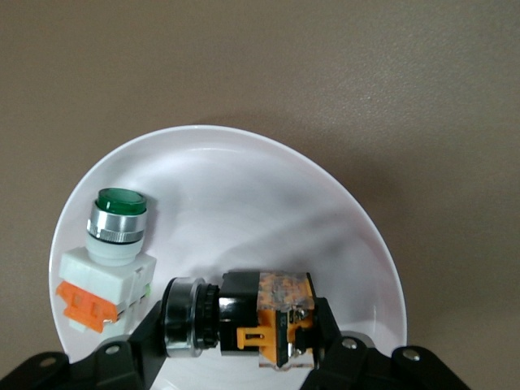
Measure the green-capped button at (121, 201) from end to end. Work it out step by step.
Physical span: about 2.2 cm
Opposite edges: (98, 198), (145, 204)
Span in pixels = sqrt((145 - 98)^2 + (204 - 198)^2) = 47 px
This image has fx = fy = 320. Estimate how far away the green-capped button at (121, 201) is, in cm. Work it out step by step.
Distance from the camera = focal length * physical span / span in pixels = 320 * 2.2 / 47 = 15.0 cm
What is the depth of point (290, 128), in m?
0.151
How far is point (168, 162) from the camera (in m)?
0.161
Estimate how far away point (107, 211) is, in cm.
15.0
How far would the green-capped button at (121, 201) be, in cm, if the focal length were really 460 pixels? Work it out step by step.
Distance from the camera = focal length * physical span / span in pixels = 460 * 2.2 / 47 = 21.5 cm
